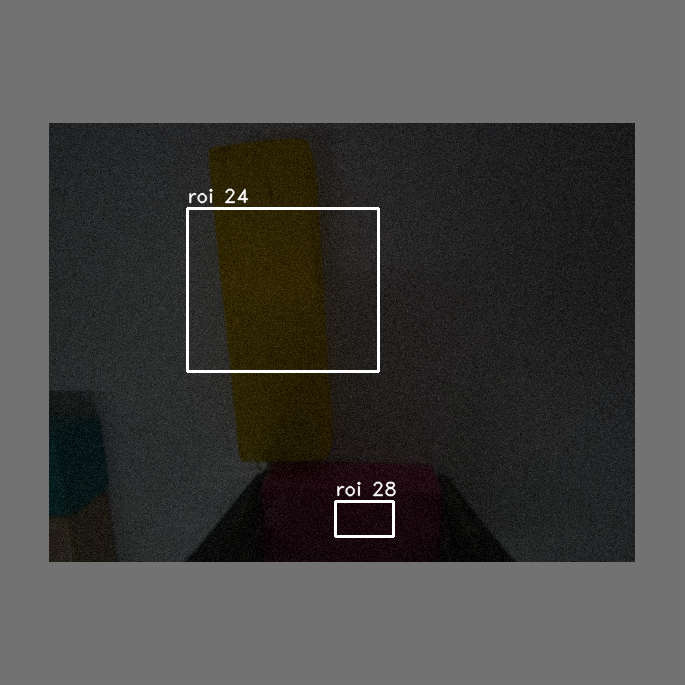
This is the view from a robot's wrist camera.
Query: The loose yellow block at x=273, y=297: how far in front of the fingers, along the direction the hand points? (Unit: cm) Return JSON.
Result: {"value_cm": 1.2}
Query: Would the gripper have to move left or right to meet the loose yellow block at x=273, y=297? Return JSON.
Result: {"value": "left"}
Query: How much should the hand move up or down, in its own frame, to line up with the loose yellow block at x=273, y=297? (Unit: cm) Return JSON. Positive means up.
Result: {"up_cm": 6.6}
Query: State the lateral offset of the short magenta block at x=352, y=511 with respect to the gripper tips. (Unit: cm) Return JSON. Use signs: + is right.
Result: {"right_cm": -0.3}
